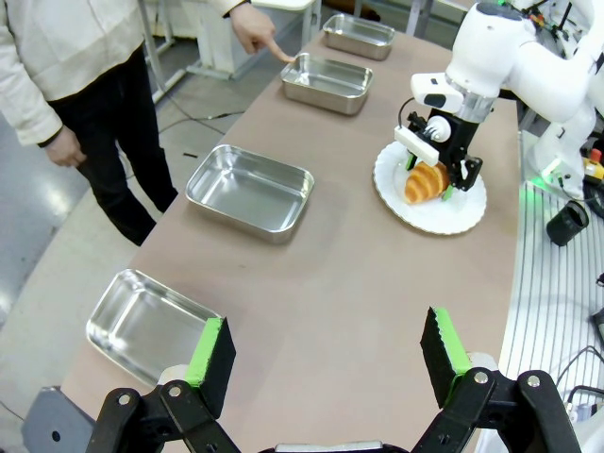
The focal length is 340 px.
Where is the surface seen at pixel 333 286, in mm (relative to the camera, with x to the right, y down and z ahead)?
(47, 81, 502)

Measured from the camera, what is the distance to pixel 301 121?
0.68 meters

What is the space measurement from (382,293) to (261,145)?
35.2 centimetres

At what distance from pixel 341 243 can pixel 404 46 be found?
687 mm

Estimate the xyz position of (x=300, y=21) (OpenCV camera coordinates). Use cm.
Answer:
(-1.1, -185.4, 263.2)

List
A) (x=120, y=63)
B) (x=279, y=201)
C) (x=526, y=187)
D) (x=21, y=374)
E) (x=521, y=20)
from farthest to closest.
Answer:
1. (x=21, y=374)
2. (x=526, y=187)
3. (x=120, y=63)
4. (x=279, y=201)
5. (x=521, y=20)

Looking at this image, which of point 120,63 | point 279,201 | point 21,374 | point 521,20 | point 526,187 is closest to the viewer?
point 521,20

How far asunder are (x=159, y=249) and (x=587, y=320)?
3.171 feet

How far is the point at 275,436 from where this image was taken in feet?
1.28

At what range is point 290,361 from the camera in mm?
443

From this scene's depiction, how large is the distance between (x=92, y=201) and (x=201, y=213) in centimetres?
144.4

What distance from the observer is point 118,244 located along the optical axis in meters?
1.50

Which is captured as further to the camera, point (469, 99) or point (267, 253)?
point (267, 253)

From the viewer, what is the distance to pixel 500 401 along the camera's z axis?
83mm

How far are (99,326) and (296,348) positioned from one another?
0.923ft

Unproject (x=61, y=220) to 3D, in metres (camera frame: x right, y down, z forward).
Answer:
(-1.306, -0.061, 1.547)

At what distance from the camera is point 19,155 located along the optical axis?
5.752ft

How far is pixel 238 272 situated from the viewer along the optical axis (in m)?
0.51

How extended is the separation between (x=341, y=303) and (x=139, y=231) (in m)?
1.11

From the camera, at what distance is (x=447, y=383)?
10.1 centimetres

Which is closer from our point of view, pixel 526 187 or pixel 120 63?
pixel 120 63

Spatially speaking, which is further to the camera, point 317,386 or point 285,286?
point 285,286

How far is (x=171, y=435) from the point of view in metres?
0.09
